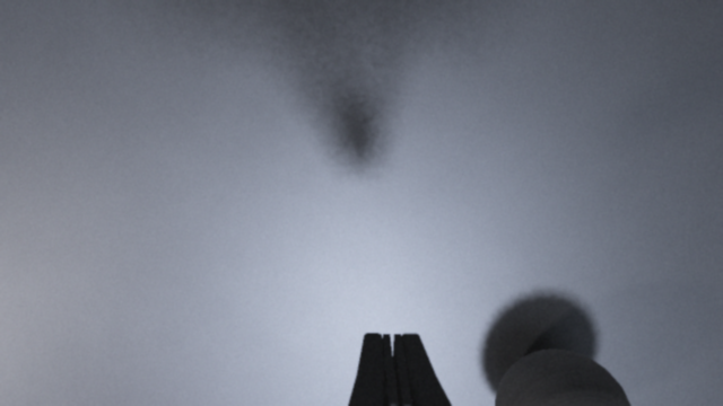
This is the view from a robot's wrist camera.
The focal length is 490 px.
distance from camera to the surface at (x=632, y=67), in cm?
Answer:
21.2 cm
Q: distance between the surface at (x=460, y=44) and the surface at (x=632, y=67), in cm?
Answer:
7.6 cm
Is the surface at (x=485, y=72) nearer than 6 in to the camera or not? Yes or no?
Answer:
no
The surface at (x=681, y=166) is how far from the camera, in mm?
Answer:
224 mm
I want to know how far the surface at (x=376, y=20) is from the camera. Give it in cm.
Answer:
20.3 cm
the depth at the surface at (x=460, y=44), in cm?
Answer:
20.6 cm
